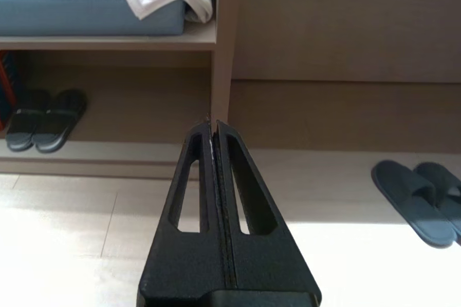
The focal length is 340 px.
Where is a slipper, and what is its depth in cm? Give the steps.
Location: (406, 190)
Edge pixels: (401, 215), (433, 187)
Apparent span = √((433 − 401)² + (215 − 187)²) = 43 px
Physical span ≈ 10.9 cm
Distance = focal length × physical span ÷ apparent span = 340 × 10.9 ÷ 43 = 86.2 cm
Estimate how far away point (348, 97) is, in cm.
121.8
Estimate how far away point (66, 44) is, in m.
0.70
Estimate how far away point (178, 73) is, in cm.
123.4
